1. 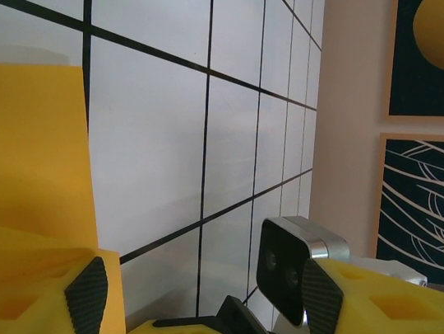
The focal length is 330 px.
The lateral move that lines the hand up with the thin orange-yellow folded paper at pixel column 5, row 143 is 0.059 m to the left.
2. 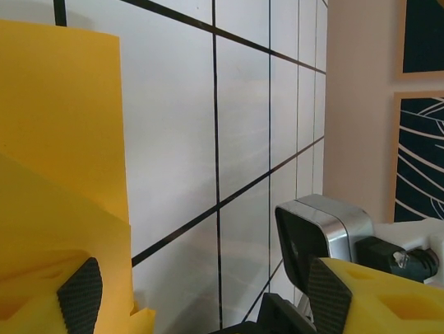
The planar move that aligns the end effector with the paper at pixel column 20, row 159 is 0.046 m to the left and 0.036 m up.
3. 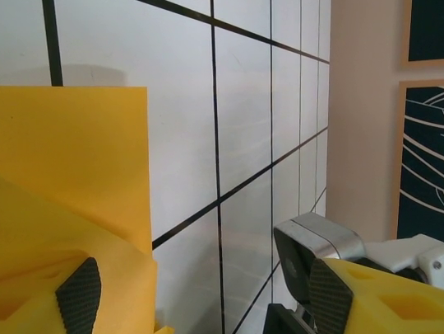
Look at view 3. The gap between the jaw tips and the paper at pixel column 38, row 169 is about 0.053 m.
